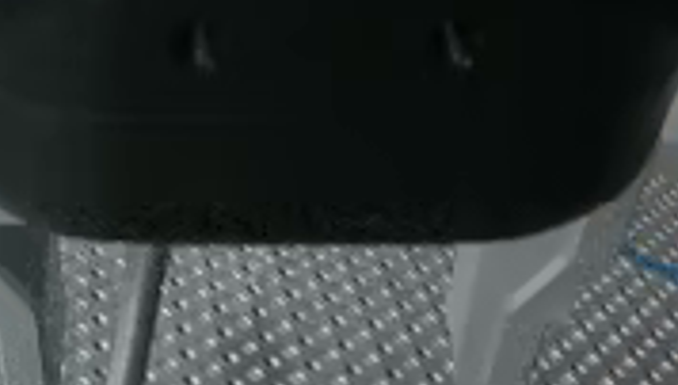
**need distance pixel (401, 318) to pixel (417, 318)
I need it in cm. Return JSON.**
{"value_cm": 0.9}

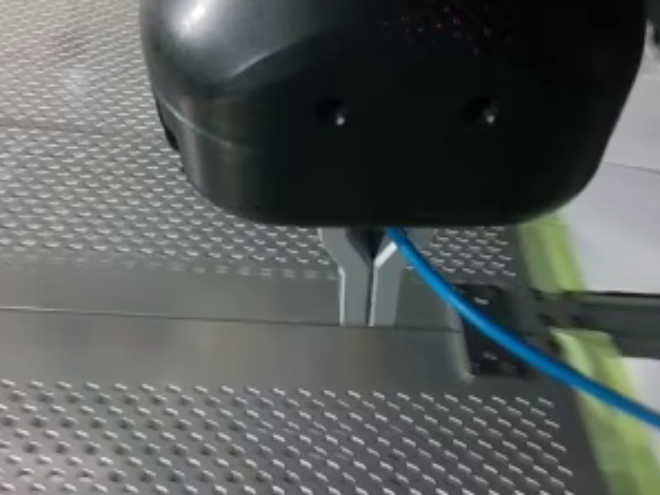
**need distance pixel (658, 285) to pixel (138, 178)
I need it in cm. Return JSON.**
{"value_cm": 51.8}

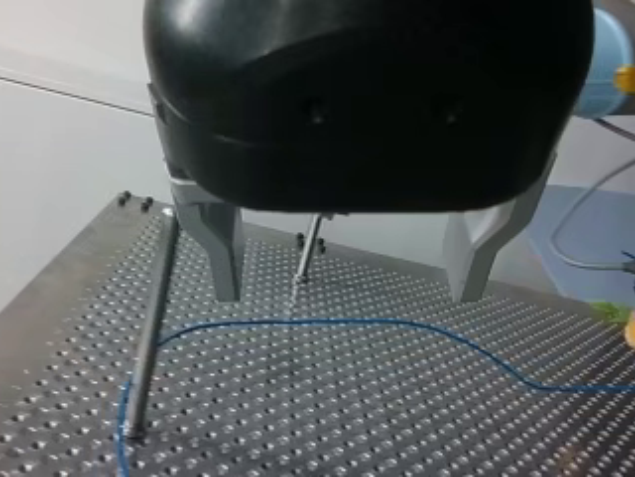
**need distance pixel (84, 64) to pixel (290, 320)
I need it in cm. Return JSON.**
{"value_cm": 89.2}

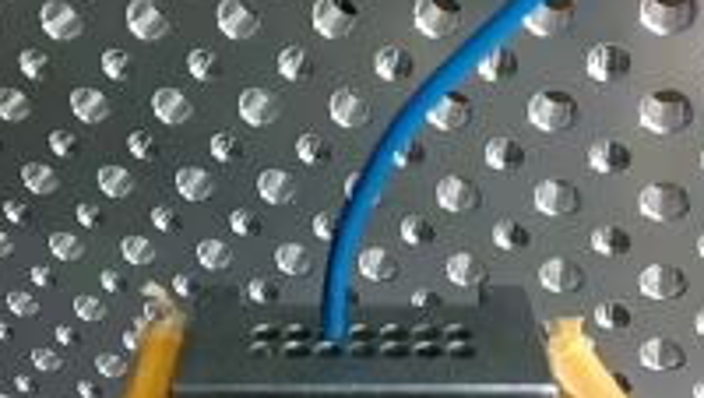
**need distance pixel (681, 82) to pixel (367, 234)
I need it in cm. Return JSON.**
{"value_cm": 7.4}

